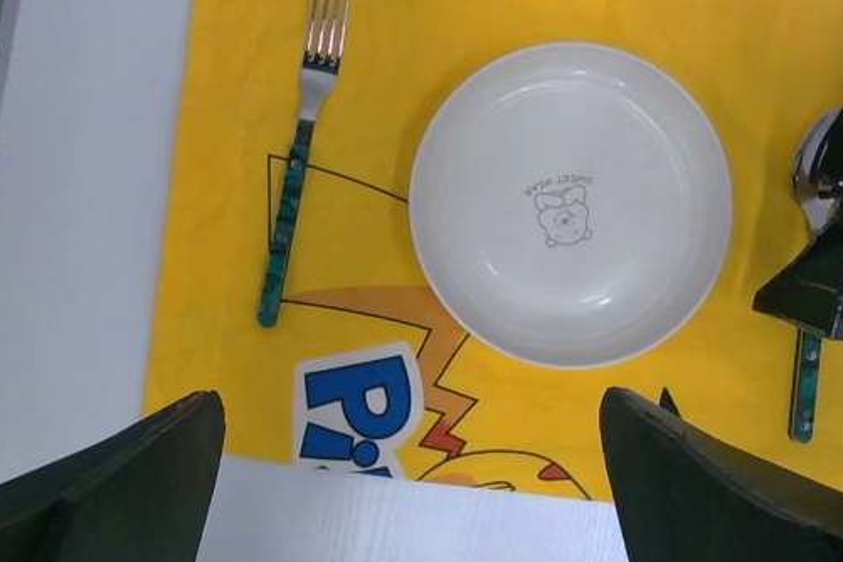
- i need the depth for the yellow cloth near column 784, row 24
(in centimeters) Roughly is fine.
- ~42 centimeters
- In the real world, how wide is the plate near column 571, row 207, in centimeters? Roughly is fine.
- ~20 centimeters
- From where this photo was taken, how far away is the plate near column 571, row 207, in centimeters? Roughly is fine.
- ~42 centimeters
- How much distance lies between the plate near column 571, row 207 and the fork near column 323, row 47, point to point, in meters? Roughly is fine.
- ~0.19 meters
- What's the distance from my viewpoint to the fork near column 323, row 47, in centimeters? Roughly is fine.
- ~42 centimeters
